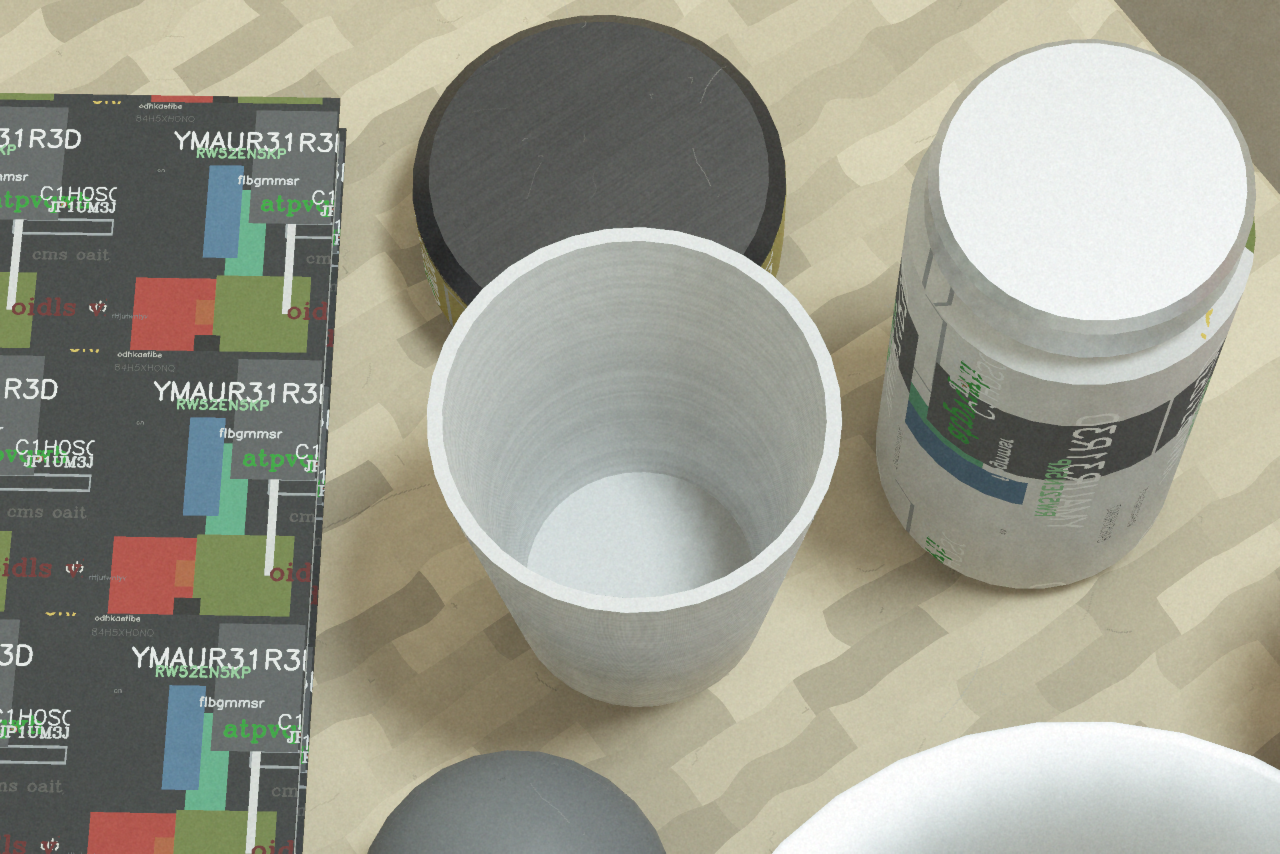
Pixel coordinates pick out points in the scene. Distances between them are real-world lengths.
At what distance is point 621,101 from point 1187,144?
17.0 centimetres

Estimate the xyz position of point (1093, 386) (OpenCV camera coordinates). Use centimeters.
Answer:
(8.7, -0.8, 64.9)

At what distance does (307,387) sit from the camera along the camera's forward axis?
768mm

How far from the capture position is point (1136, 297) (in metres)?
0.63

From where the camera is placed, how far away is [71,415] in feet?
2.52

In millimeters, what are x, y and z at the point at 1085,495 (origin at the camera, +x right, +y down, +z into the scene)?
(93, 14, 706)

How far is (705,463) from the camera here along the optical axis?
2.496 feet

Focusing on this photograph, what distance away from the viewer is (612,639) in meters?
0.69

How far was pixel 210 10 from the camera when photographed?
824 mm

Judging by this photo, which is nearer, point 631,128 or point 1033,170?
point 1033,170

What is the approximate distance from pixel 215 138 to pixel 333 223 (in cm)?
3.4

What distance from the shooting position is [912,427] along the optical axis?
2.347 ft

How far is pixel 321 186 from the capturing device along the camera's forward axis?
0.79 m

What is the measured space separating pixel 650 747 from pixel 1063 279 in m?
0.17

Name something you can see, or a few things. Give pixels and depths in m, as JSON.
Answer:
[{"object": "jar", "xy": [1060, 309], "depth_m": 0.633}, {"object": "can", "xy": [592, 151], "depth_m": 0.769}]

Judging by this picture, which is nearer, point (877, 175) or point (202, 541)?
point (202, 541)

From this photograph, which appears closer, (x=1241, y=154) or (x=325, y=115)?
(x=1241, y=154)

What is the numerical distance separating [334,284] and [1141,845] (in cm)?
22.7
